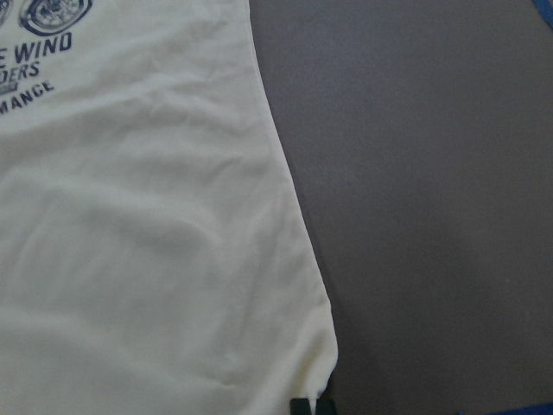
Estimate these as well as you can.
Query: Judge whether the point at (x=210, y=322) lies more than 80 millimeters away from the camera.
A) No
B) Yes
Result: B) Yes
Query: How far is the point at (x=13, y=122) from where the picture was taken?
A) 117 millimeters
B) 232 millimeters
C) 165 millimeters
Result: B) 232 millimeters
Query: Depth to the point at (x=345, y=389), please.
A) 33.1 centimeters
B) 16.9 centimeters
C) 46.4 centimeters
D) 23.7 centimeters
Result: B) 16.9 centimeters
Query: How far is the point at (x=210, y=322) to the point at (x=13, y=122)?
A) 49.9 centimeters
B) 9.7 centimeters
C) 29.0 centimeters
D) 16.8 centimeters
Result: D) 16.8 centimeters
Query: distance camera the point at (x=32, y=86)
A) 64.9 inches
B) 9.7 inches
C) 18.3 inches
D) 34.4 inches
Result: B) 9.7 inches
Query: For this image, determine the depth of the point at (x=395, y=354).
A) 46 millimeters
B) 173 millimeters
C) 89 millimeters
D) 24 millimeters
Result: B) 173 millimeters
